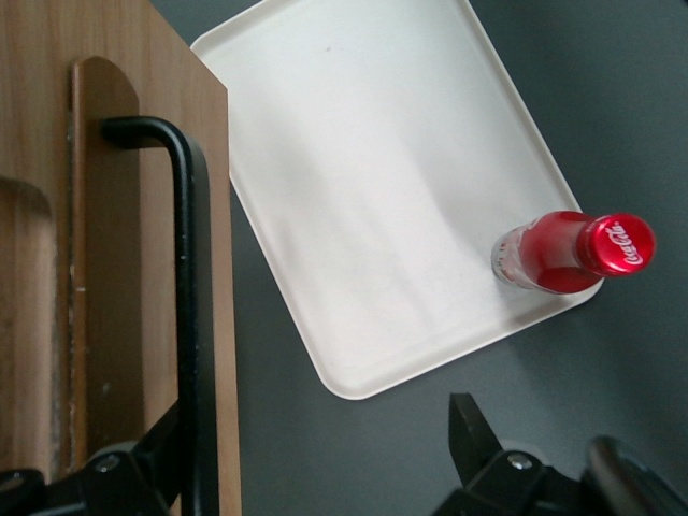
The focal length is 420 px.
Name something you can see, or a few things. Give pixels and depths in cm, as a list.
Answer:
- cream tray (367, 194): 38.7 cm
- small bottle (564, 252): 21.6 cm

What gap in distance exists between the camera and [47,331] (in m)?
0.116

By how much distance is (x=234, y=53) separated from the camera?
409 millimetres

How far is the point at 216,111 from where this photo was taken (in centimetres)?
22.2

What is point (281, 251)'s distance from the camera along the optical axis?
15.65 inches

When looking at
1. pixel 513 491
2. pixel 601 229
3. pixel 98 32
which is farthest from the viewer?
pixel 601 229

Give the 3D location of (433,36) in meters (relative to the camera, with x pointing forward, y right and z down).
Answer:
(0.381, 0.078, -0.206)

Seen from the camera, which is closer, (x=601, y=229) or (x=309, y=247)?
(x=601, y=229)

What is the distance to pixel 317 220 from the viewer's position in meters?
0.393

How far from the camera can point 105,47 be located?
0.144m

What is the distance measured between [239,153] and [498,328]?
0.294m

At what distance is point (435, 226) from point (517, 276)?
0.104 metres

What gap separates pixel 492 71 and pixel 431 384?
289mm

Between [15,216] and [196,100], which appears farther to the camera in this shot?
[196,100]

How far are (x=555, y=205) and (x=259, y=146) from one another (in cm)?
27.8

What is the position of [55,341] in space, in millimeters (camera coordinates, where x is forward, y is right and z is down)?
(117, -84, 24)

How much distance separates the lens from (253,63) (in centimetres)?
40.6

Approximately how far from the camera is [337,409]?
389mm
